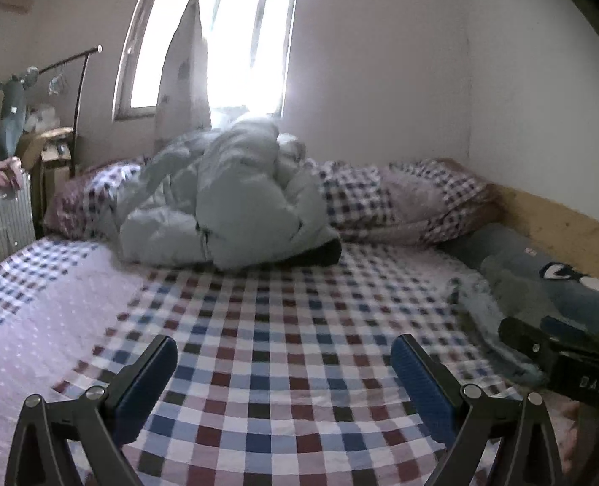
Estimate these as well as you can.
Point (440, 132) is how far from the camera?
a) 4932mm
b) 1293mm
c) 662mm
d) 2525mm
b
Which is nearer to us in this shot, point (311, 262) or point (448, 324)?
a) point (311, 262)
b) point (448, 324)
b
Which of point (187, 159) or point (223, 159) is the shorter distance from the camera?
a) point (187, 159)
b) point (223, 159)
b
